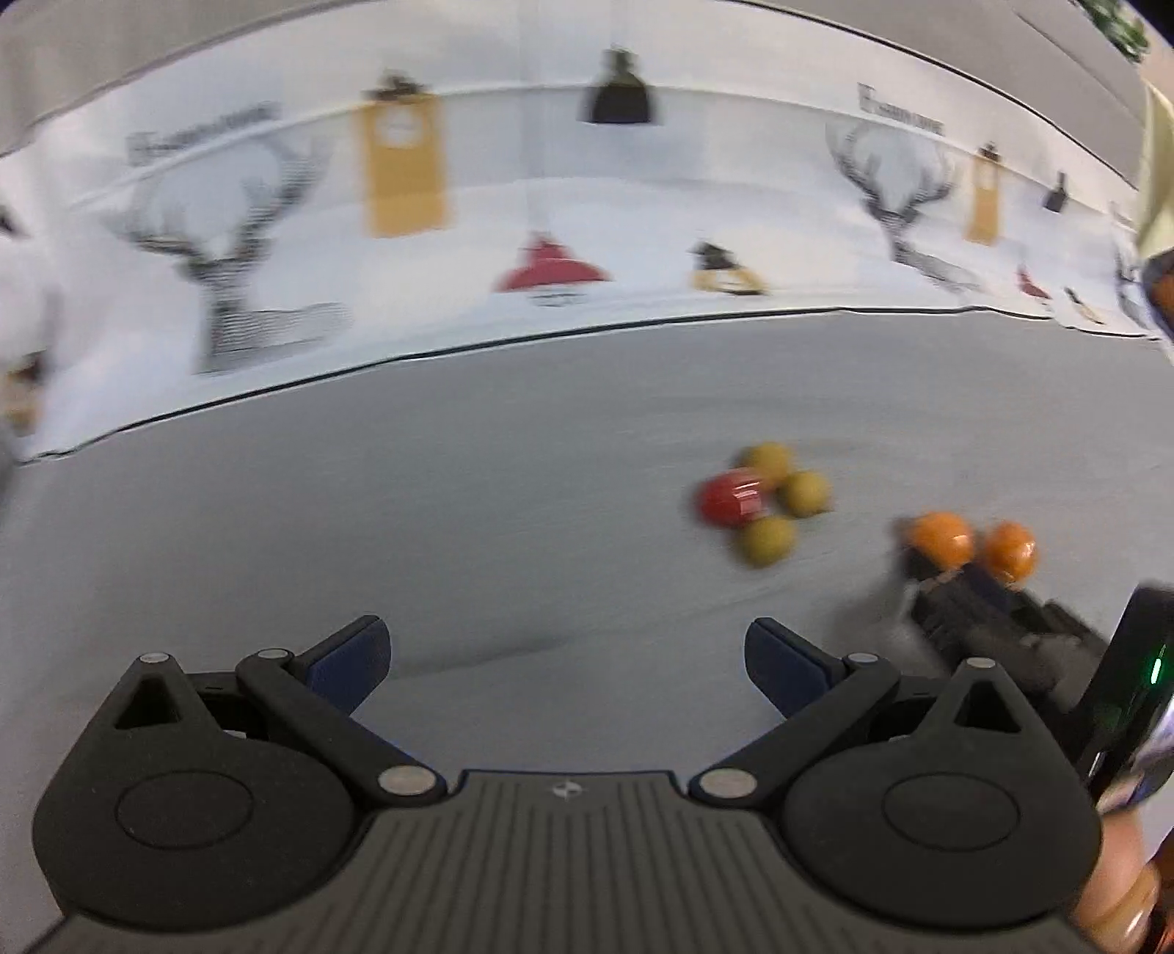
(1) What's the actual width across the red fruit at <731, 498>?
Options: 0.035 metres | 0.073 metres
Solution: 0.035 metres
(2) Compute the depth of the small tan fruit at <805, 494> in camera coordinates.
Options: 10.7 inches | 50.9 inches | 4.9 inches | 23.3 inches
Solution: 10.7 inches
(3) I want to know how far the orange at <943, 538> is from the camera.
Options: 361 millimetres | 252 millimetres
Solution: 252 millimetres
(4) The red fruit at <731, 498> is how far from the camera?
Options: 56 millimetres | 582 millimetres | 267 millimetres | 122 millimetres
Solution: 267 millimetres
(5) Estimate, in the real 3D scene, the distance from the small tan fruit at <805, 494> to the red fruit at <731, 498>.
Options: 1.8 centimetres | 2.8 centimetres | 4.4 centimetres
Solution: 4.4 centimetres
